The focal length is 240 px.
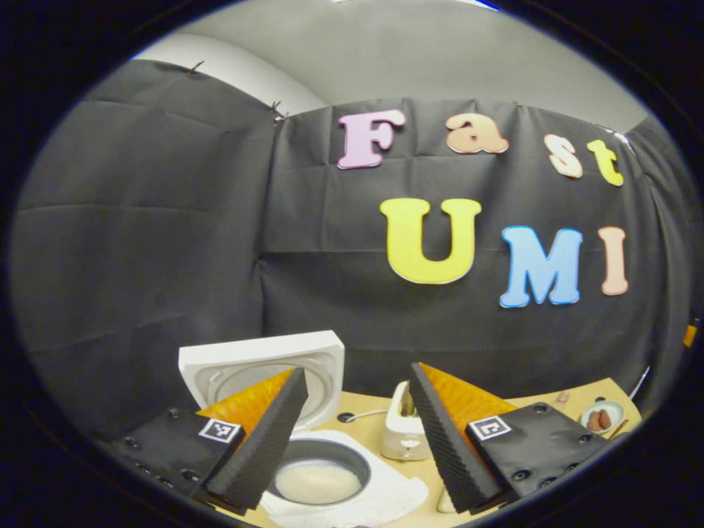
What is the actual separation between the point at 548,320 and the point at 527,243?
1.081ft

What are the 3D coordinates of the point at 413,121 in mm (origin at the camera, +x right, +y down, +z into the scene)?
(250, -672, 775)

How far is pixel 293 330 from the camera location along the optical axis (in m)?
0.884

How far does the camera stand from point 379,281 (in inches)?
31.53

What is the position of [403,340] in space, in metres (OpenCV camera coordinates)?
(0.183, 0.309, 0.775)

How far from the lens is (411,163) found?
0.786 m

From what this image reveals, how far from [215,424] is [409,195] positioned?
0.849 meters

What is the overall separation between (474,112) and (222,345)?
1180mm

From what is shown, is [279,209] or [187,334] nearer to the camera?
[187,334]

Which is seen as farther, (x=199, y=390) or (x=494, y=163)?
(x=494, y=163)

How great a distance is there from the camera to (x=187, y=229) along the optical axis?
2.103 feet

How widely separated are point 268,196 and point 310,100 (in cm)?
164.8

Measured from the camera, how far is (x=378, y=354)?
798 millimetres

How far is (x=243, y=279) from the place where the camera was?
2.778ft

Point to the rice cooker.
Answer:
(324, 476)

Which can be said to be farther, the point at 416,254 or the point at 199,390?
the point at 416,254

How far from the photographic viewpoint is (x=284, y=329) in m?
0.896

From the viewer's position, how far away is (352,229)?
2.738 ft
